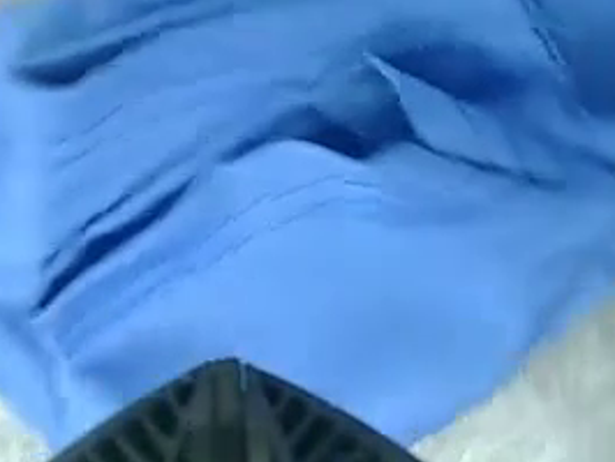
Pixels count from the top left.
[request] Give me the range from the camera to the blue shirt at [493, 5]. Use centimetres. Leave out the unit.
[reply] 20.2
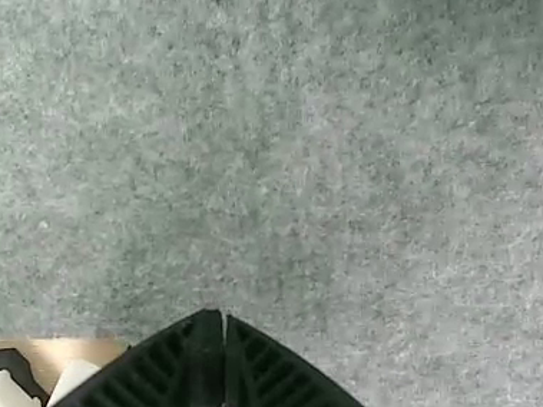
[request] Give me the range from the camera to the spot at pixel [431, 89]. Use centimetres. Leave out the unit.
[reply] 19.2
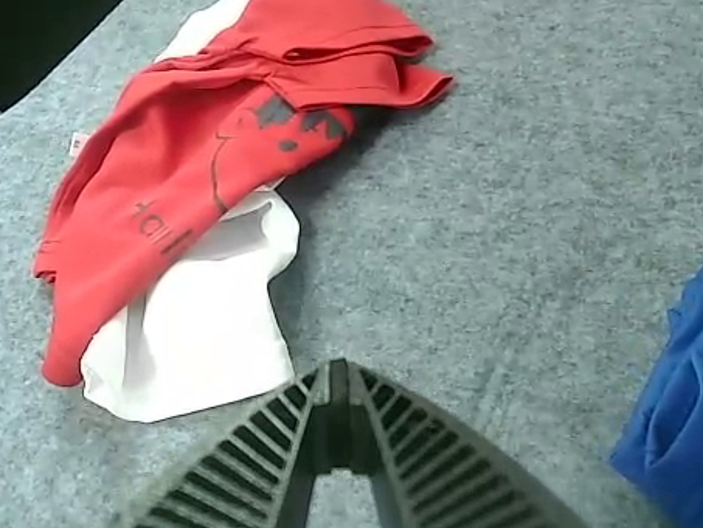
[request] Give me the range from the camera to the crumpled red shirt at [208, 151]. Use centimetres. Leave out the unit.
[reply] 37.1
